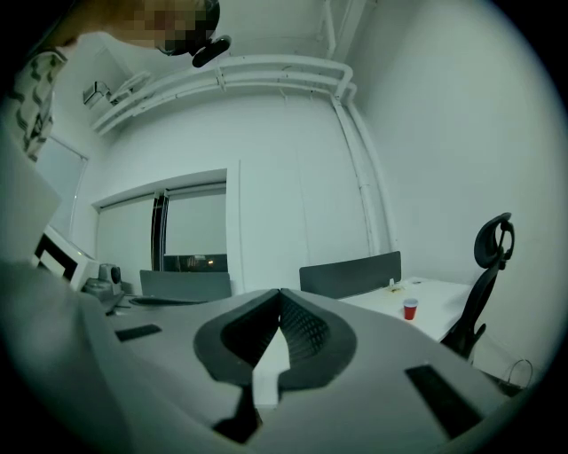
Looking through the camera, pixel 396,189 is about 952mm away.
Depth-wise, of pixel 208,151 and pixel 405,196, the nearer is pixel 405,196.
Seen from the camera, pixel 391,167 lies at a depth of 960mm.
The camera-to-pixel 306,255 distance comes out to 928mm.
